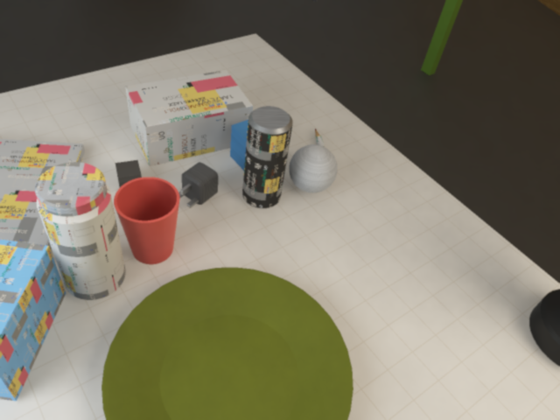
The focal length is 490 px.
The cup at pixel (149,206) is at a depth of 22.9 inches.
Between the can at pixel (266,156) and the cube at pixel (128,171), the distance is 7.4 inches.
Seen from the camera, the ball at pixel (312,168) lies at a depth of 25.5 inches.
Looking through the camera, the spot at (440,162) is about 76.5 inches away.
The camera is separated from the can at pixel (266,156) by 23.3 inches.
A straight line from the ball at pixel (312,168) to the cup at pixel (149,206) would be 8.4 inches long.
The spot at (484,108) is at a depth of 88.4 inches.
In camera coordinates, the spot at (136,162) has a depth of 25.8 inches.
